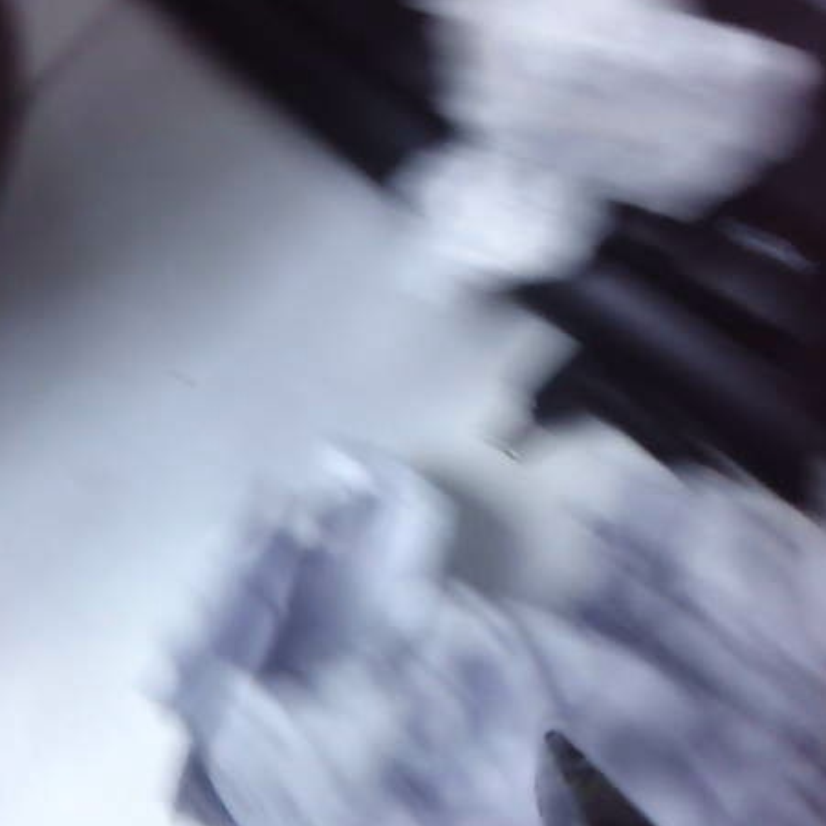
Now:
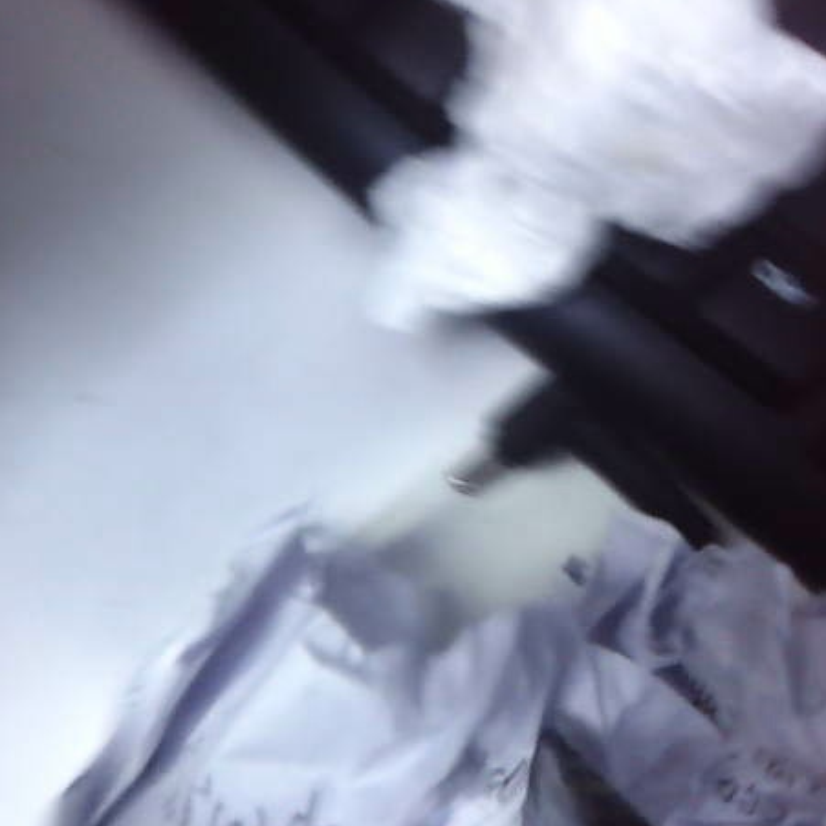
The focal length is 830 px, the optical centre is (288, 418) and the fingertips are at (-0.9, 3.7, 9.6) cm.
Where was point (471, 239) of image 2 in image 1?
[489, 221]
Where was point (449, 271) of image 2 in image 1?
[472, 250]
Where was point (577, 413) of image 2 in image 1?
[599, 376]
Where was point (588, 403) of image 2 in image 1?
[607, 367]
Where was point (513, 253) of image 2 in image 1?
[528, 233]
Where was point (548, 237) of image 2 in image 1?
[554, 215]
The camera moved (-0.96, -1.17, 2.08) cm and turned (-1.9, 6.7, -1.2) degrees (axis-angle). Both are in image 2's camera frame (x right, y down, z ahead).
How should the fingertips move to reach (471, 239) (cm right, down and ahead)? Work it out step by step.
Match in image 1: (489, 221)
Lens distortion: small
With the camera's turn undone = (489, 221) rotated by (1.9, -6.7, 1.2) degrees = (394, 199)
Shift in x = 394 - 471 = -77 px
Pixels from centre = 394 - 288 = 106 px
Depth = (focal length * move right - pixels from centre * move ahead) / shift = (830 * (-0.96) - 106 * 2.08) / (-77) = (-796.8 - 220.48) / (-77) = -1017.28 / (-77) = 13.2 cm
Right of the camera = (x - centre x) * depth / focal length = (471 - 288) * 13.2 / 830 = 2.9 cm
Down from the camera = (y - centre y) * depth / focal length = (239 - 418) * 13.2 / 830 = -2.8 cm
Offset = (right, down, depth) - fingertips = (2.9, -2.8, 13.2) - (-0.9, 3.7, 9.6) = (3.8, -6.5, 3.6) cm
Would closing now pinch that exact spot? no
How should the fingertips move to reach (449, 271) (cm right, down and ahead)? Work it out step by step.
Match in image 1: (472, 250)
Lens distortion: small
With the camera's turn undone = (472, 250) rotated by (1.9, -6.7, 1.2) degrees = (377, 227)
Shift in x = 377 - 449 = -72 px
Pixels from centre = 377 - 288 = 89 px
Depth = (focal length * move right - pixels from centre * move ahead) / shift = (830 * (-0.96) - 89 * 2.08) / (-72) = (-796.8 - 185.12) / (-72) = -981.92 / (-72) = 13.6 cm
Right of the camera = (x - centre x) * depth / focal length = (449 - 288) * 13.6 / 830 = 2.6 cm
Down from the camera = (y - centre y) * depth / focal length = (271 - 418) * 13.6 / 830 = -2.4 cm
Offset = (right, down, depth) - fingertips = (2.6, -2.4, 13.6) - (-0.9, 3.7, 9.6) = (3.5, -6.1, 4.0) cm
Would closing now pinch that exact spot? no
